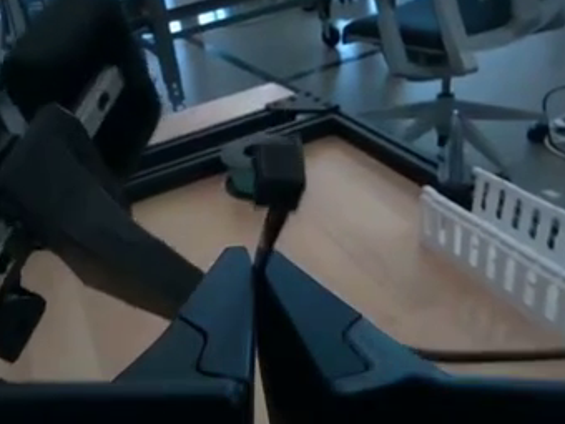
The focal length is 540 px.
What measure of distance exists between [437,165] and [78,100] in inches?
15.07

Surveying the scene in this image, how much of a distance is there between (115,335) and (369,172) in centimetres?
28.0

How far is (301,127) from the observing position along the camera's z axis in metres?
0.58

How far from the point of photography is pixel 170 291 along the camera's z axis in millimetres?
155

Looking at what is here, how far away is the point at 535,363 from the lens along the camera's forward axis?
0.34 meters

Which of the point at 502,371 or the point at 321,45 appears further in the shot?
the point at 321,45

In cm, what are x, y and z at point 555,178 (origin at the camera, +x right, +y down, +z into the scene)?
(92.6, -12.0, 203.1)

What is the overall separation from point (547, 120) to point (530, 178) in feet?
1.42

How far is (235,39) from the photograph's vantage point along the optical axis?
3508 mm

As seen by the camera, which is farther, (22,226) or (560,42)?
(560,42)

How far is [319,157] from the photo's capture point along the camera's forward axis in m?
0.56

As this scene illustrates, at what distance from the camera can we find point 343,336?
7.1cm

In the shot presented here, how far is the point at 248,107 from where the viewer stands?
2.111 ft

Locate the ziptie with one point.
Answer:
(273, 226)

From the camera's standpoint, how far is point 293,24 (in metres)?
3.66

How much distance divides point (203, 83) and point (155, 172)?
247.4cm

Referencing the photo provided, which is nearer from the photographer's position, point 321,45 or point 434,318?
point 434,318

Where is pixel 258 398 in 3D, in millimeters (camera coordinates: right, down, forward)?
(-16, 110, 327)
